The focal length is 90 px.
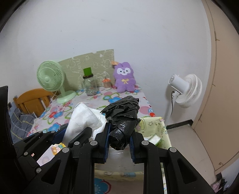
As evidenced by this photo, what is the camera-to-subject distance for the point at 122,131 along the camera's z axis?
9.2 centimetres

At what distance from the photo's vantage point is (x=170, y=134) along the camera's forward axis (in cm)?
105.9

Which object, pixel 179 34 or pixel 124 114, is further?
pixel 179 34

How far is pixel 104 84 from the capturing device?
2.126 ft

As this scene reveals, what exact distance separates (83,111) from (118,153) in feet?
0.631

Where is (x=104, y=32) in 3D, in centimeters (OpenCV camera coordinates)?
(-10.3, -49.8, 51.1)

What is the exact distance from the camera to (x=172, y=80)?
1.906ft

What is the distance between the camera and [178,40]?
523mm

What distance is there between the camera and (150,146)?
0.237ft

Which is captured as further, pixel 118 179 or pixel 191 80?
pixel 191 80

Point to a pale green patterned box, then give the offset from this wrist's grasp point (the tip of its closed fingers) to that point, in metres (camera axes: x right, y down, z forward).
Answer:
[156, 123], offset (0.112, 0.028, 0.121)

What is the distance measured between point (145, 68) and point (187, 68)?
0.457m

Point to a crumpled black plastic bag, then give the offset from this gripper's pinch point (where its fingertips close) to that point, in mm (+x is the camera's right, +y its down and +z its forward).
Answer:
(123,119), offset (4, -17, -29)

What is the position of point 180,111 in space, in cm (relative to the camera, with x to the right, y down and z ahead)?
(76.6, 11.7, 95.0)

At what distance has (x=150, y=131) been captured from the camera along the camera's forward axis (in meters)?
0.264

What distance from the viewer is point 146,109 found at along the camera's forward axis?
43.8 cm

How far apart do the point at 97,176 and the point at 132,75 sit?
1.932ft

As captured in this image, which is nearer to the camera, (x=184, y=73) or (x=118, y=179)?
(x=118, y=179)

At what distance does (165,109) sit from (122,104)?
3.078ft

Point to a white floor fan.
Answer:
(185, 89)
